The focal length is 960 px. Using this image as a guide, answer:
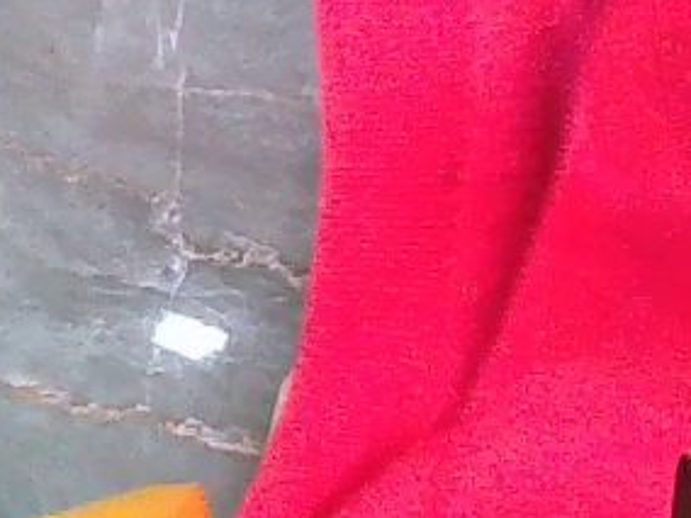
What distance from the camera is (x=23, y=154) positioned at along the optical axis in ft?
0.431

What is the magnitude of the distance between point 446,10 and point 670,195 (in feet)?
0.114

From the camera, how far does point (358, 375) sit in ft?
0.420

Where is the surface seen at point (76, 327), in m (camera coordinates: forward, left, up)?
(0.137, 0.037, -0.009)

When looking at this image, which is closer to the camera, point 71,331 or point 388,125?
point 388,125

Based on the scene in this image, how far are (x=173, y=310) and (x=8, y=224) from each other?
26 millimetres

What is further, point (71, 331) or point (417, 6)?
point (71, 331)

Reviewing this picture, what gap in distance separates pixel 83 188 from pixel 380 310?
0.141ft

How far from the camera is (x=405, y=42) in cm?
11.3

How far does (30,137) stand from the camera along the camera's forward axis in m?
0.130

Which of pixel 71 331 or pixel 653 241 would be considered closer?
pixel 653 241

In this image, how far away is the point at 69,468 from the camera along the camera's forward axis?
0.145 meters

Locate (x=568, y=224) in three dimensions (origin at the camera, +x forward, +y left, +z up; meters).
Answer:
(0.116, -0.027, 0.004)

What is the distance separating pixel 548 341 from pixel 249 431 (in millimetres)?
43

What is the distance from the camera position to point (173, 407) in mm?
138

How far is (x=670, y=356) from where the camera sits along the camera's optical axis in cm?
11.9

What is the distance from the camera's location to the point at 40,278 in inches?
5.38

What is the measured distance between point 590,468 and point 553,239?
0.031 meters

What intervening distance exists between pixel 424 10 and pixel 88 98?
0.046 m

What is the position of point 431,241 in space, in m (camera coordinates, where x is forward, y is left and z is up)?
(0.121, -0.011, 0.002)

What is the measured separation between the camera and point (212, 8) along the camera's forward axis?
0.119m
